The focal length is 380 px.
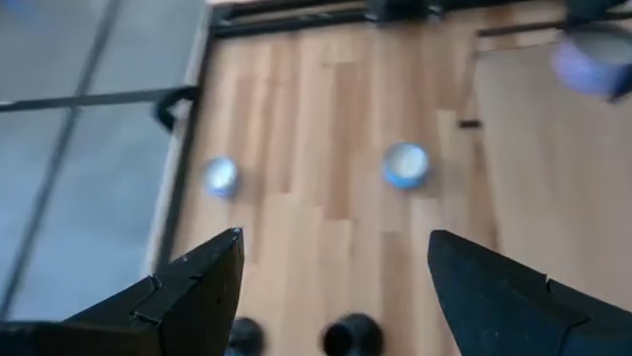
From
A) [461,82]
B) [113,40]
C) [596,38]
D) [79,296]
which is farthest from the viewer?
[113,40]

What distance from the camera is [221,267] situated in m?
0.082

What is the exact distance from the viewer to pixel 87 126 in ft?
6.590

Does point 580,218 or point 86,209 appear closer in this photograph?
point 580,218

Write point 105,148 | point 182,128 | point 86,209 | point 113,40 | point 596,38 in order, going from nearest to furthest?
point 596,38, point 182,128, point 86,209, point 105,148, point 113,40

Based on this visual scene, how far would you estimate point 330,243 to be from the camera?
1.776 ft

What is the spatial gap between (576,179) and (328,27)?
0.511 metres

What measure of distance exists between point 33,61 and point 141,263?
5.669 feet

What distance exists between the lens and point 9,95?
2258 mm

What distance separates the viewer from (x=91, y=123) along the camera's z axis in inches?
79.19

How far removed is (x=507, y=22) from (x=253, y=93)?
450 millimetres

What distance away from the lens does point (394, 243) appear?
1.713 feet

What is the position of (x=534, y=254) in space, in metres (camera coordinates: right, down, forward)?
(0.200, 0.070, 0.343)

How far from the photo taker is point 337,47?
0.694m

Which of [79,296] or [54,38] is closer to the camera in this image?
[79,296]

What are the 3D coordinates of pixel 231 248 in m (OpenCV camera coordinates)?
(-0.021, 0.017, 0.091)

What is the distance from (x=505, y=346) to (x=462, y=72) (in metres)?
0.617

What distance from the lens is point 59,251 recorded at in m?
1.690

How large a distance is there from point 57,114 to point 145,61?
0.587m

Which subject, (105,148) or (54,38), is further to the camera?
(54,38)

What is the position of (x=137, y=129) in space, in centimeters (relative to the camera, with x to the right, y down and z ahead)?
(-92.1, -24.8, 191.8)

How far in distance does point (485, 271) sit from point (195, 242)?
558 millimetres

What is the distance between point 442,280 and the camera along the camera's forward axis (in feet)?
0.325
